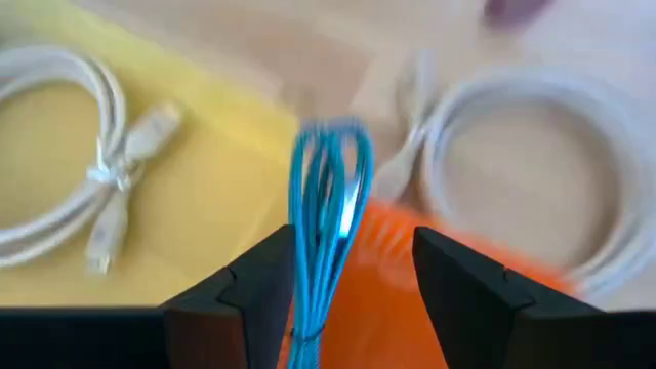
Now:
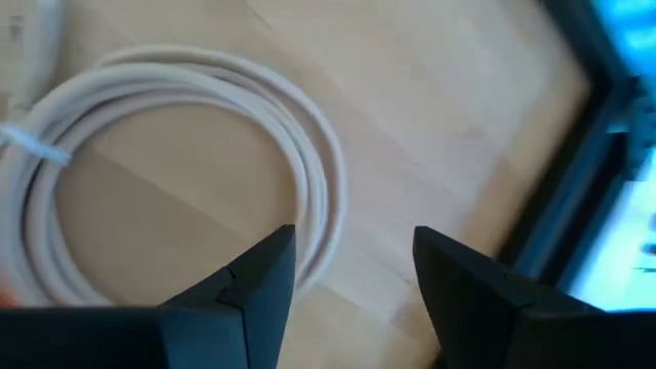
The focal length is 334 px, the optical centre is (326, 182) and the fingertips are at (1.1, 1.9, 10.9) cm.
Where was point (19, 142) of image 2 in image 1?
[430, 137]
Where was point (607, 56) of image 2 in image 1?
out of view
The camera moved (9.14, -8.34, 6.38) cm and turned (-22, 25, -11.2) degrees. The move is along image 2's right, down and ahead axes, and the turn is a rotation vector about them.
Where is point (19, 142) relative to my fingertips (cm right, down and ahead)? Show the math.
Same point in image 1: (430, 137)
Lens distortion: small
With the camera's turn undone = (430, 137) rotated by (22, -25, 11.2) degrees = (304, 6)
Parallax in x = 304 - 19 = 285 px
Pixels from centre = 304 - 326 = -22 px
Depth = (focal length * move right - pixels from centre * move ahead) / parallax = (334 * 9.14 - (-22) * 6.38) / 285 = (3052.76 - (-140.36)) / 285 = 3193.12 / 285 = 11.2 cm
Right of the camera = (x - centre x) * depth / focal length = (19 - 326) * 11.2 / 334 = -10.3 cm
Down from the camera = (y - centre y) * depth / focal length = (142 - 182) * 11.2 / 334 = -1.3 cm
Offset = (right, down, depth) - fingertips = (-10.3, -1.3, 11.2) - (1.1, 1.9, 10.9) = (-11.4, -3.2, 0.3) cm
Between the fingers? no
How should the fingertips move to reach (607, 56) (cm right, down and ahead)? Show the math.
Same point in image 1: out of view, so can't triangulate
Depth by eye ≈ 24.8 cm
Right of the camera ≈ 21.2 cm
Down from the camera ≈ -9.4 cm
Offset = (right, down, depth) - fingertips = (21.2, -9.4, 24.8) - (1.1, 1.9, 10.9) = (20.1, -11.3, 13.9) cm
Between the fingers? no
